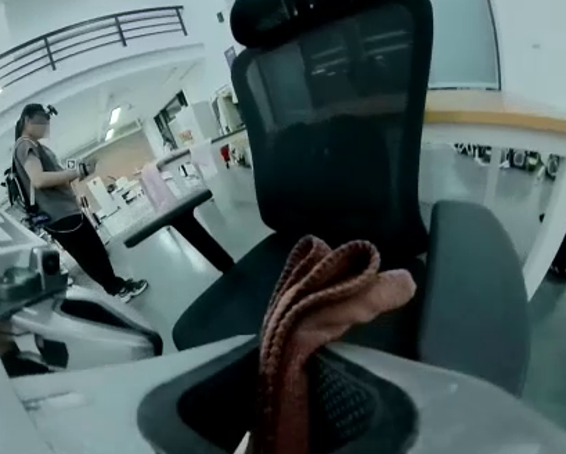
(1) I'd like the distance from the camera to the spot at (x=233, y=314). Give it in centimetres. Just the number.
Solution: 44.0
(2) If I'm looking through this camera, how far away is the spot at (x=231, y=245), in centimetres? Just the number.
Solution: 158.2
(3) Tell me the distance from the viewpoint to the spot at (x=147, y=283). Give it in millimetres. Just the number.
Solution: 1490
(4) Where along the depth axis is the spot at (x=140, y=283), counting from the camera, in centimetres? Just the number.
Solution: 148.4
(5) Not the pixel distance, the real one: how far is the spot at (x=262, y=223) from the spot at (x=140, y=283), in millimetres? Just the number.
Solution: 1127
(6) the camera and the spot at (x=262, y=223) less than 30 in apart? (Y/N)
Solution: N.
